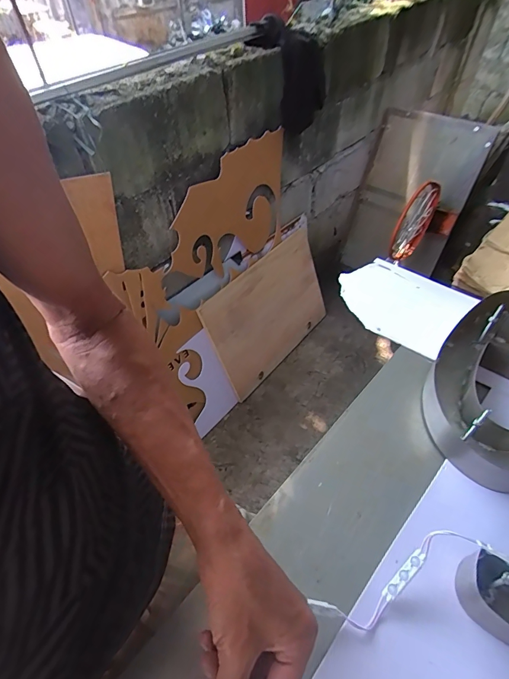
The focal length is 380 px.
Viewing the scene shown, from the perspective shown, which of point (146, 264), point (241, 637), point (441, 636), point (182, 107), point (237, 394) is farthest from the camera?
point (237, 394)

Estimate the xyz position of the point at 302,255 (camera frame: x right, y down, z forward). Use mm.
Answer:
(194, -336, 1529)

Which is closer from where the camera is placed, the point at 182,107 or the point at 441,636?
the point at 441,636

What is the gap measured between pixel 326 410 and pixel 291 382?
185 mm

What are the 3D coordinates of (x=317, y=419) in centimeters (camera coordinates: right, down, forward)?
(23.1, 29.1, 137.4)

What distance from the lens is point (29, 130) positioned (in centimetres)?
21.8

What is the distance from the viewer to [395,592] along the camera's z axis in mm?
378

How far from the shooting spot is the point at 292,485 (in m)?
0.468

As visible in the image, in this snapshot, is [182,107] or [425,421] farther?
[182,107]

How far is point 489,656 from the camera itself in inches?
13.77

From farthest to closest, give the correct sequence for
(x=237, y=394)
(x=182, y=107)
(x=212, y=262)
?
(x=237, y=394)
(x=212, y=262)
(x=182, y=107)

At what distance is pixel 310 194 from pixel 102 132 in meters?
0.942

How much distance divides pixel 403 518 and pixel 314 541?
10.7 cm

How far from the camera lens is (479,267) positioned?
0.693 metres

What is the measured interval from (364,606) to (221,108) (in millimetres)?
1078

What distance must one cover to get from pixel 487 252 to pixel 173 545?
0.734 m

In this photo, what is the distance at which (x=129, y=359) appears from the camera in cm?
32.8

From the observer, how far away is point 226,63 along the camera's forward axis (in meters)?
0.947

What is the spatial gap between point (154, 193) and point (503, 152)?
143.4cm

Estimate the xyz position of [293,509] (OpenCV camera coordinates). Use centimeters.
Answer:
(4.7, 20.3, 44.9)

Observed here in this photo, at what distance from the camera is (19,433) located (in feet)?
0.784

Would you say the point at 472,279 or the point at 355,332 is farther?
the point at 355,332

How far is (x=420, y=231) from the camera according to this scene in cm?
154.6
